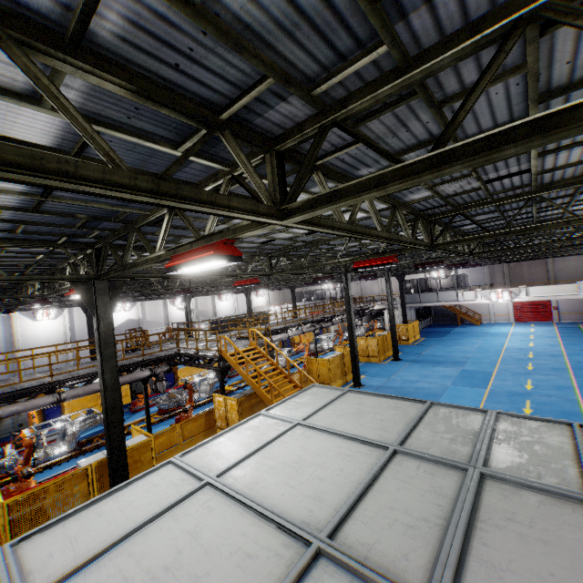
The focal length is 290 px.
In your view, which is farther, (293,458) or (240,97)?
(293,458)

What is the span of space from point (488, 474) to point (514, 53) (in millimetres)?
4712

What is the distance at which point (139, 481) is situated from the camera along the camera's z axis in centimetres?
430

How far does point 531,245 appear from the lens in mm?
14047

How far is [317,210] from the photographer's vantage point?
3639 millimetres

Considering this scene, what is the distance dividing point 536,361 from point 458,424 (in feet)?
76.4

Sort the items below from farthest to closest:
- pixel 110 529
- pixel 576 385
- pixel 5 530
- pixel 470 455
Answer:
pixel 576 385 → pixel 5 530 → pixel 470 455 → pixel 110 529

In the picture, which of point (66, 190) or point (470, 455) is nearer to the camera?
point (66, 190)

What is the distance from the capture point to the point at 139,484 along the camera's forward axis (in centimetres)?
423

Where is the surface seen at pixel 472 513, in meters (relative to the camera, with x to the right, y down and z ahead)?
(1.93, 2.36, 3.11)

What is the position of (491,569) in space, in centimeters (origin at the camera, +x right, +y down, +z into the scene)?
(171, 238, 249)

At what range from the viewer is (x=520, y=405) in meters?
15.1

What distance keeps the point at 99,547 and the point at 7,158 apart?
388cm

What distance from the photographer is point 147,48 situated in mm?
2443

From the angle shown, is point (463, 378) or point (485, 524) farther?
point (463, 378)

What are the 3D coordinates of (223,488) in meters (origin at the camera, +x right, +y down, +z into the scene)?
(-0.90, 2.60, 3.85)

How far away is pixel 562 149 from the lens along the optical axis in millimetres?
5320

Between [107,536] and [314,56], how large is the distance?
18.1 ft

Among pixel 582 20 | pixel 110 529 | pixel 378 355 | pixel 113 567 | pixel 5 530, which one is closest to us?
pixel 582 20

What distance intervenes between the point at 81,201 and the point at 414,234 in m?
8.27

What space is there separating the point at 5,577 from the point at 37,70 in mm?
4565

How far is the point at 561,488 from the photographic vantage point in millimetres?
3244

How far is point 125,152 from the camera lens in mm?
4016
